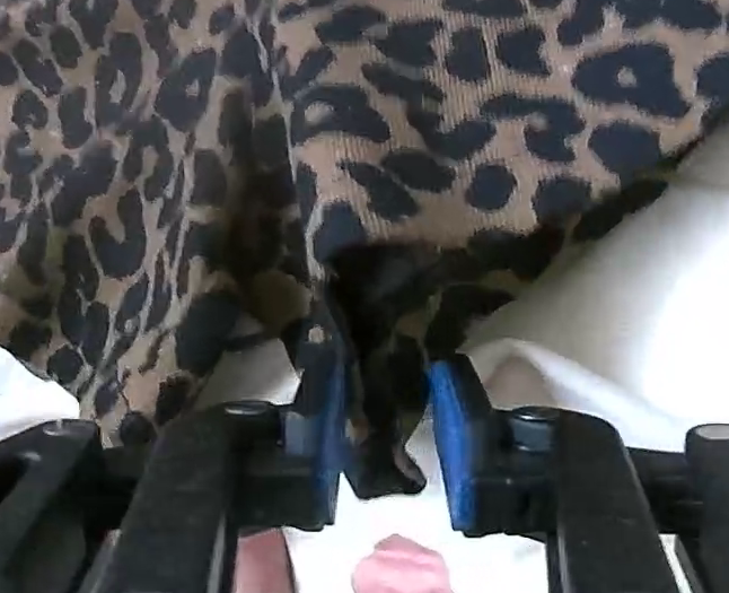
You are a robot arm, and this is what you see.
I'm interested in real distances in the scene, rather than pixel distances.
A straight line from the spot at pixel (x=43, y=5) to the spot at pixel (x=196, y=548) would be 26.1 cm long.
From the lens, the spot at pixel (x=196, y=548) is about 6.9 cm away.
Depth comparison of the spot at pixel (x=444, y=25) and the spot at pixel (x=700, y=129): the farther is the spot at pixel (x=444, y=25).
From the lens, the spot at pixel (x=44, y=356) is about 27.3 cm away.
